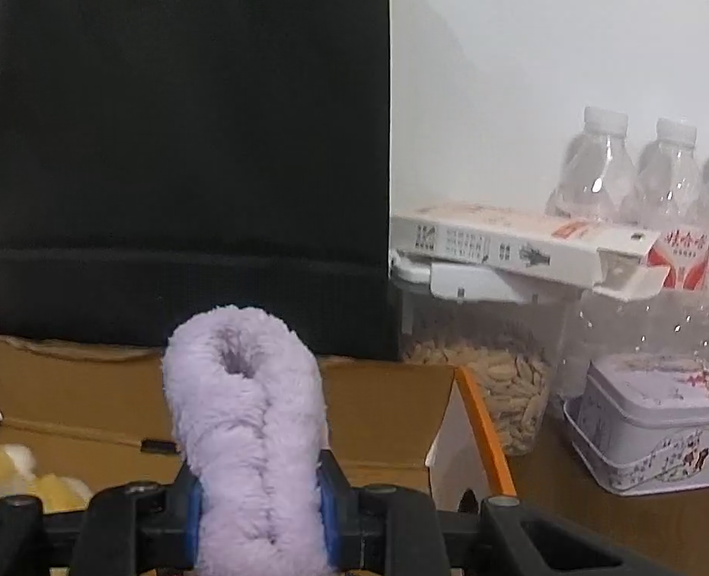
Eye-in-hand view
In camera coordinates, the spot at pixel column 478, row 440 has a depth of 25.0 centimeters.
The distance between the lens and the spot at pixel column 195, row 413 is 12.4 centimeters.
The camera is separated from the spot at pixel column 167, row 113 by 29.5 centimeters.
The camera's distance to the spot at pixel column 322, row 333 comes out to 31.9 centimeters.
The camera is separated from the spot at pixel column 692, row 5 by 35.6 centimeters.
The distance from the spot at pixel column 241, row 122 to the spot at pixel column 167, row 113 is 4.4 centimeters.
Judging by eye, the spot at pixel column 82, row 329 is 32.8 centimeters from the camera.
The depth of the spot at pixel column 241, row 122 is 29.2 centimeters.
